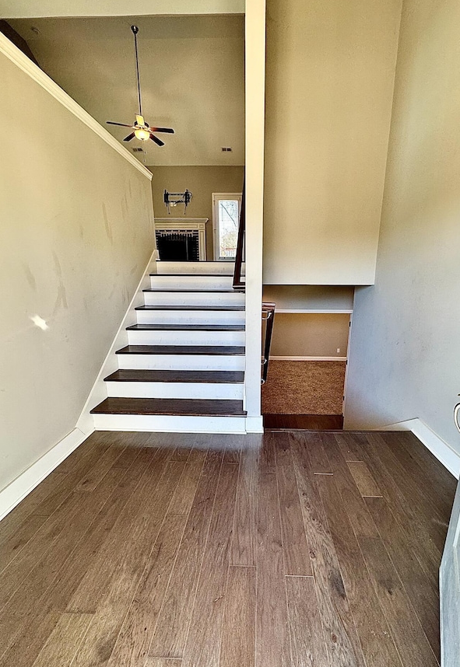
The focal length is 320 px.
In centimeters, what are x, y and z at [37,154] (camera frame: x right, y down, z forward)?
(-116, -108, 192)

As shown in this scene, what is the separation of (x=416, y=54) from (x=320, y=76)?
0.76m

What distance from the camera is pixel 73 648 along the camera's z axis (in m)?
1.03

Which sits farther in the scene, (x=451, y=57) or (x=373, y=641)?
(x=451, y=57)

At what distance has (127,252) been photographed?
328cm

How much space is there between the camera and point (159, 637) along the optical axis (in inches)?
41.6

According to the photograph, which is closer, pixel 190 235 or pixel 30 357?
pixel 30 357

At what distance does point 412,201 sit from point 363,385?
6.81 ft

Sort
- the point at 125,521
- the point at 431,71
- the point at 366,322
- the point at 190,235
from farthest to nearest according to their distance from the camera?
the point at 190,235, the point at 366,322, the point at 431,71, the point at 125,521

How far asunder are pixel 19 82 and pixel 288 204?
2233 mm

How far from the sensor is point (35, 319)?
1.87 meters

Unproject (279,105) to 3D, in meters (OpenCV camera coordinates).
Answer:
(0.45, -2.08, 2.92)

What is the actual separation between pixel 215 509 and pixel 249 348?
3.54ft

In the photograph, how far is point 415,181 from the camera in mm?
2489

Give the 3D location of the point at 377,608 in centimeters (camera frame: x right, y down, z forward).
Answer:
(54, 101, 114)

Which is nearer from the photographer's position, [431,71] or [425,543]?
[425,543]

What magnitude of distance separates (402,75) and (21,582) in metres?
4.16

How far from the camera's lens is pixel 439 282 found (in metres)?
2.12

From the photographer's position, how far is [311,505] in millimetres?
1638

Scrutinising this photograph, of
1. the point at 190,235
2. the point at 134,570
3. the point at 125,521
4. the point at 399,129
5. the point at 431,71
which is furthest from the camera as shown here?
the point at 190,235

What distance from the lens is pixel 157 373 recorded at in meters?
2.76

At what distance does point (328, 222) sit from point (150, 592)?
320 cm

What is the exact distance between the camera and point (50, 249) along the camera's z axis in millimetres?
2022
